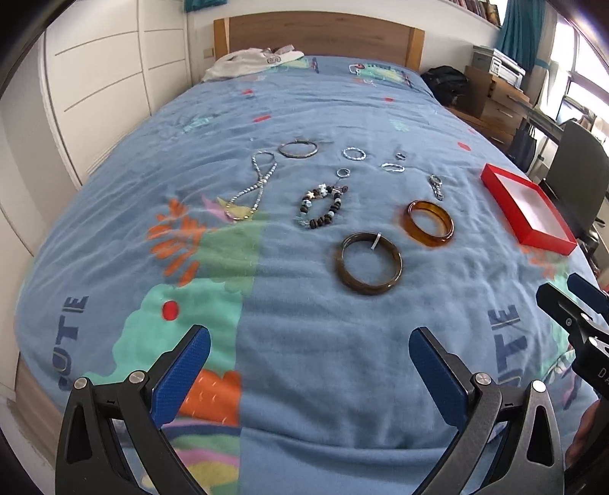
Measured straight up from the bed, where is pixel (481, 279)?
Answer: approximately 0.0 centimeters
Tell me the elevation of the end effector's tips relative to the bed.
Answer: approximately 7.1 centimeters
